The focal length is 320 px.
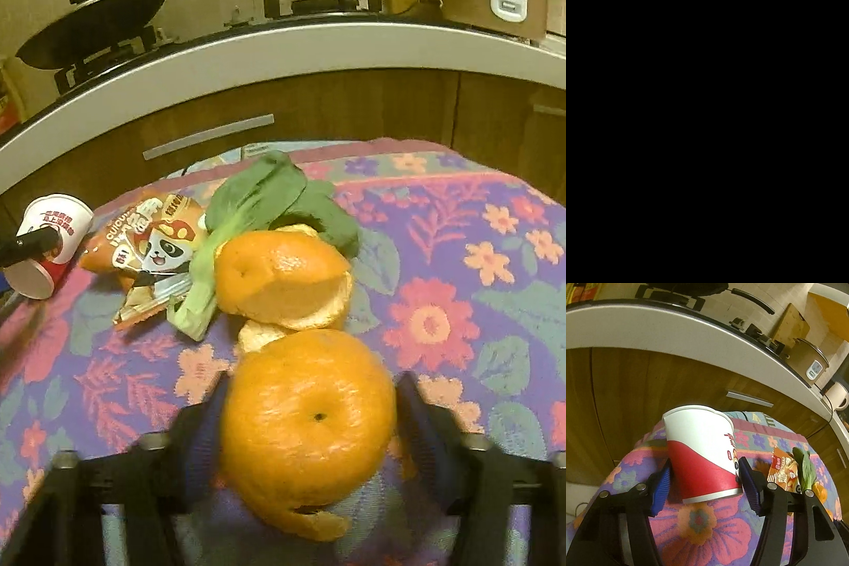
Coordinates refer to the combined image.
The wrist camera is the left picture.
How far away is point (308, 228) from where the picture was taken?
0.15 meters

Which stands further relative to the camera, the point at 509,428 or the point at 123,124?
the point at 123,124

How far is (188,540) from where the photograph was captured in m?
0.09

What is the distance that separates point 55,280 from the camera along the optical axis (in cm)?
21.2

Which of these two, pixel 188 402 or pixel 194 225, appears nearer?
pixel 188 402

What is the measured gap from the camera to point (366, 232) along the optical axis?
183 mm

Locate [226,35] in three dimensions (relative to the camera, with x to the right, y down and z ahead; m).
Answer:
(-0.074, -0.285, 0.285)

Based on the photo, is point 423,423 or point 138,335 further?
point 138,335

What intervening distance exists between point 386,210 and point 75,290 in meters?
0.23

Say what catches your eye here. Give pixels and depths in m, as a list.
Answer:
- orange snack wrapper [153, 238]: 0.173 m
- hollow orange peel [309, 425]: 0.085 m
- green leaf [272, 192]: 0.173 m

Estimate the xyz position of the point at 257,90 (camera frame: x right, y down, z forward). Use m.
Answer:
(-0.030, -0.194, 0.282)

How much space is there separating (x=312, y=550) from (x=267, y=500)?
0.110ft

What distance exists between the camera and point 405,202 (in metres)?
0.20

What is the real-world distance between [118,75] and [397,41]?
0.28 meters

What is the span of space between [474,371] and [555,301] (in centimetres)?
6.9

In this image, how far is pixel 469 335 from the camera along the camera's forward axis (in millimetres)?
127

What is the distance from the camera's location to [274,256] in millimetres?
127

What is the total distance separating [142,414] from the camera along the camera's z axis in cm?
13.5
